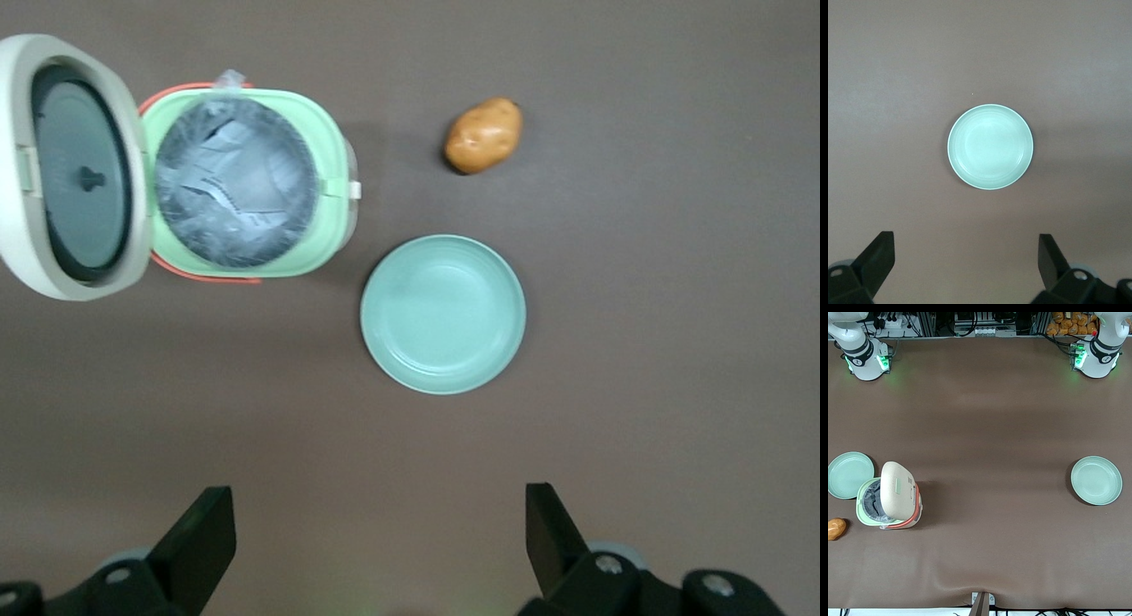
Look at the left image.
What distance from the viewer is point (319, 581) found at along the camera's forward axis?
2.262ft

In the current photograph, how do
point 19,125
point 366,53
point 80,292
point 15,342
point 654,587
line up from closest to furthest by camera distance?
1. point 654,587
2. point 19,125
3. point 80,292
4. point 366,53
5. point 15,342

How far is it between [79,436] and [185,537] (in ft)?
2.224

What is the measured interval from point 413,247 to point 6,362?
54.5cm

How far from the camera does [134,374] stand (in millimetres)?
633

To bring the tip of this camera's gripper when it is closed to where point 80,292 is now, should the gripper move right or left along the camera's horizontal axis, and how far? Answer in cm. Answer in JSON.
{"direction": "left", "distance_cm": 22.8}

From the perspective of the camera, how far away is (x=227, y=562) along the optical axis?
132 mm

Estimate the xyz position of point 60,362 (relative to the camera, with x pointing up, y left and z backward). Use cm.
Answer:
(-6.9, 45.8, -63.1)

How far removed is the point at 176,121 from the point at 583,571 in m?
0.439

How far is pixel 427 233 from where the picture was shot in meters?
0.602

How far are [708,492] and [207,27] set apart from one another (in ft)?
2.824

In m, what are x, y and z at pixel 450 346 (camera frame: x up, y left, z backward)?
(-0.046, -0.043, -0.621)

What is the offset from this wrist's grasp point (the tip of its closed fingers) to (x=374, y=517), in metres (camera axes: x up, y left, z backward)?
(-0.231, 0.046, -0.516)

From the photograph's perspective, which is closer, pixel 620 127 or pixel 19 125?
pixel 19 125

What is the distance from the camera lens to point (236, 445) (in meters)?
0.651

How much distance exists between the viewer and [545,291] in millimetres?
614

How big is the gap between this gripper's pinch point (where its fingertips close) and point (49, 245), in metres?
0.298

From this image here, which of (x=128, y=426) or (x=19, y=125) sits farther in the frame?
(x=128, y=426)

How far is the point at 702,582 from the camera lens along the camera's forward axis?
88 millimetres

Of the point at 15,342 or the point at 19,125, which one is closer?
the point at 19,125

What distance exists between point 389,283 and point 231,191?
23.0cm

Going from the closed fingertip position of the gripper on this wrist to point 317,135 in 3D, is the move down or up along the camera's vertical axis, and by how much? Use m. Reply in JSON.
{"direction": "up", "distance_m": 0.198}

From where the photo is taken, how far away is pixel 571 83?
57.0 centimetres

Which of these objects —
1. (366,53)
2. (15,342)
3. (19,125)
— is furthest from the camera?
(15,342)

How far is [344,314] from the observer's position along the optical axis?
2.034 ft

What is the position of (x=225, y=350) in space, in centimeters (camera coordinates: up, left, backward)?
(-5.2, 24.3, -62.8)

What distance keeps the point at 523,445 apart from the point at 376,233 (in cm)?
33.7
